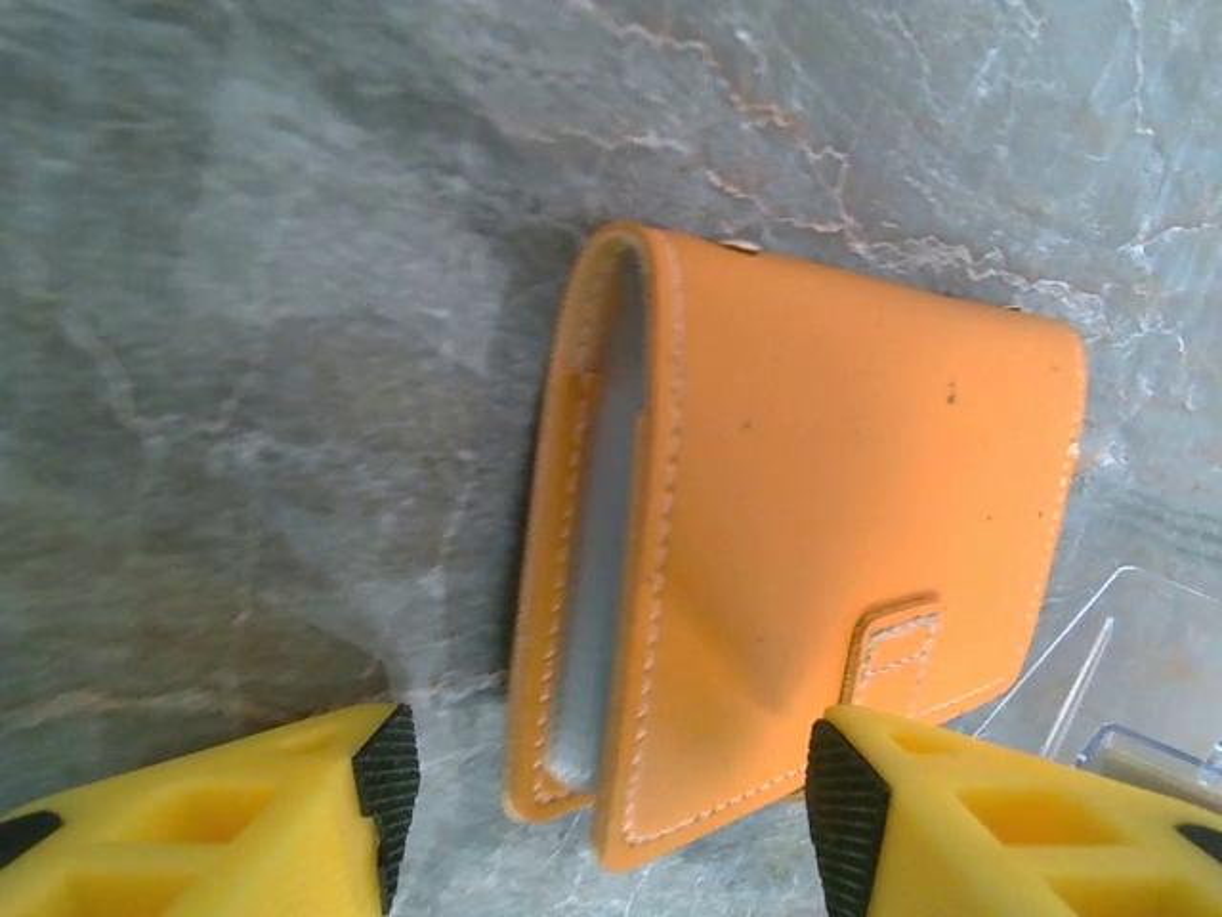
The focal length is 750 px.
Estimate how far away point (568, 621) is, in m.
0.093
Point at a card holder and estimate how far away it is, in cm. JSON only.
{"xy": [804, 467], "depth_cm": 9.2}
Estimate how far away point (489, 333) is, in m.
0.083
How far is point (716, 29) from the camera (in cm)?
8.6
